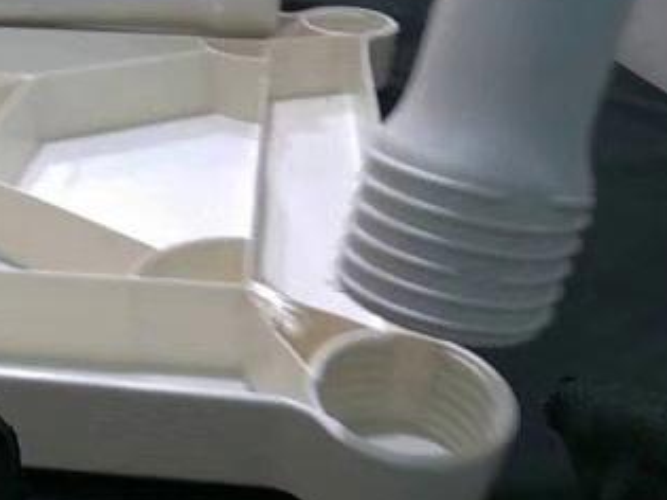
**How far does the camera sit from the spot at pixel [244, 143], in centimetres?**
40.1 centimetres

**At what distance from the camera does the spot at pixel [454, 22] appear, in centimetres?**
17.3 centimetres

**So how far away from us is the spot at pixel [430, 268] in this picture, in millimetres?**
177 millimetres

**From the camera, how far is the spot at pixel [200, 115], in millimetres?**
424 millimetres

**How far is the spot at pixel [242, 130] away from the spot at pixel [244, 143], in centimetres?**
1.5 centimetres

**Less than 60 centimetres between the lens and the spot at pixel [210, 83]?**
yes

